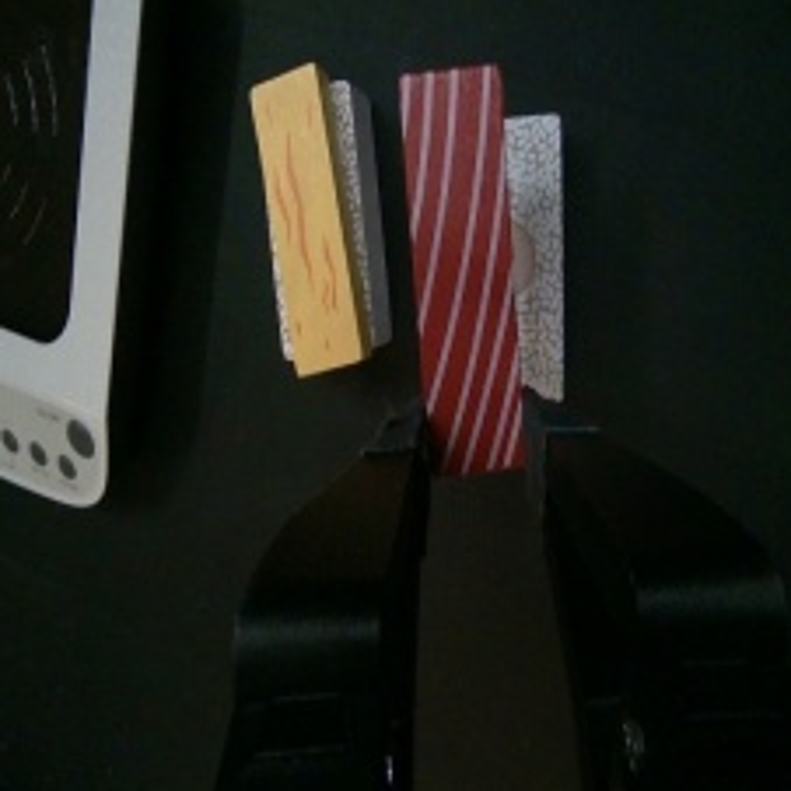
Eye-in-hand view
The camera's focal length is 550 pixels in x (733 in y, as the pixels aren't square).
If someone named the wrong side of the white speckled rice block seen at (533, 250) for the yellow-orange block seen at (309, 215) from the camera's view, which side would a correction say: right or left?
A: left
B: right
A

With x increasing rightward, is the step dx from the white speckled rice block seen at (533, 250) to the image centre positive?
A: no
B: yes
A

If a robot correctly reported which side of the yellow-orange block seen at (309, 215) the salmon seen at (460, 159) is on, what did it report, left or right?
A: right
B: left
A

